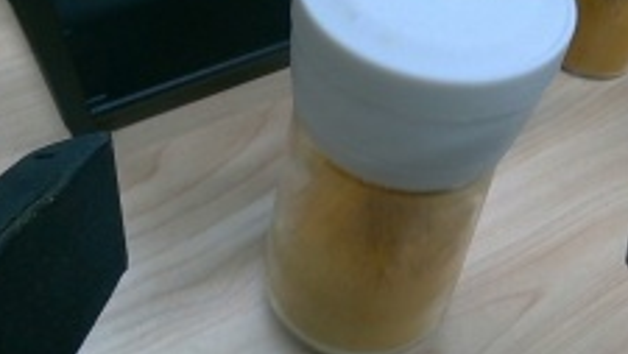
Need the farther of the spot at (140,347) and the spot at (473,4) from the camera.
The spot at (140,347)

Which is closest to the camera between the spot at (207,310) and the spot at (598,118)?
The spot at (207,310)

How far does the spot at (6,266) lie from the point of view of this shot?
70 millimetres

So how far away from us is the spot at (140,137) in this picture?
289 millimetres

Let me know the depth of the spot at (375,305).
192 millimetres

Estimate, in the real 3D scene, the distance from the spot at (473,4) to the spot at (598,118).
214 millimetres

